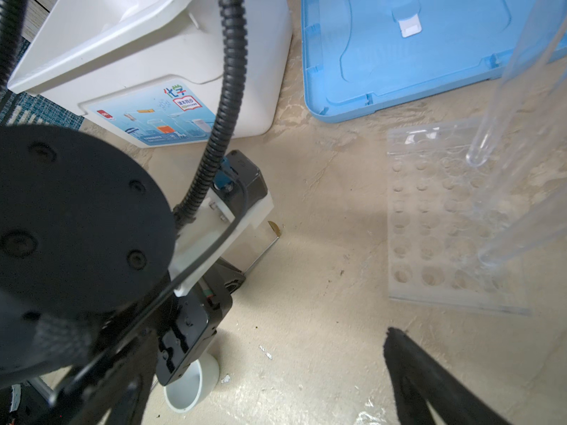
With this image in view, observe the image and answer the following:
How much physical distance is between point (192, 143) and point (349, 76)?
0.24 metres

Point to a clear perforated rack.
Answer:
(432,236)

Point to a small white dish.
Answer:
[192, 383]

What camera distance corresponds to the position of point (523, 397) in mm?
161

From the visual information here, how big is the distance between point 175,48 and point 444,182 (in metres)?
0.25

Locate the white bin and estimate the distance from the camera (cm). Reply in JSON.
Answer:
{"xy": [170, 92], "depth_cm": 25.0}

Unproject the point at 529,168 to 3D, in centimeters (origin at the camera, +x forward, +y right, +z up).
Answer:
(19.4, 18.8, 3.2)

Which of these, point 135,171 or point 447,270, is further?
point 447,270

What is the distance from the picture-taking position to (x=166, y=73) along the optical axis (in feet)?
0.73

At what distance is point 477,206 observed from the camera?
201mm

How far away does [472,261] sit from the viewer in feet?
0.63

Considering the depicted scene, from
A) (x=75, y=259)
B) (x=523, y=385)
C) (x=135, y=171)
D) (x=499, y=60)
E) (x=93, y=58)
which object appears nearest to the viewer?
(x=75, y=259)

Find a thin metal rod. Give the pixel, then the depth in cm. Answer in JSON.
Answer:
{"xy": [263, 250], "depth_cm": 26.4}

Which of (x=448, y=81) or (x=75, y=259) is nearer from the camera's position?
(x=75, y=259)

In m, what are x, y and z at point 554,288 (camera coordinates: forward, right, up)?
(0.171, 0.181, -0.047)

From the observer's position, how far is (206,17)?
0.600 feet

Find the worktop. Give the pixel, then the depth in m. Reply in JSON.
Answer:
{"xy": [321, 294], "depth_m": 0.226}

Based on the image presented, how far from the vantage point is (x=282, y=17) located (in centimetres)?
31.1

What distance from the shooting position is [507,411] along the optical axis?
0.16 m

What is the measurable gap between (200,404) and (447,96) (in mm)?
373

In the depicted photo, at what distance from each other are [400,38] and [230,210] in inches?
10.76

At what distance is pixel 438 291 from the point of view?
193mm

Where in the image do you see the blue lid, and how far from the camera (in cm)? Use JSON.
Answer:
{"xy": [413, 66], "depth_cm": 25.7}
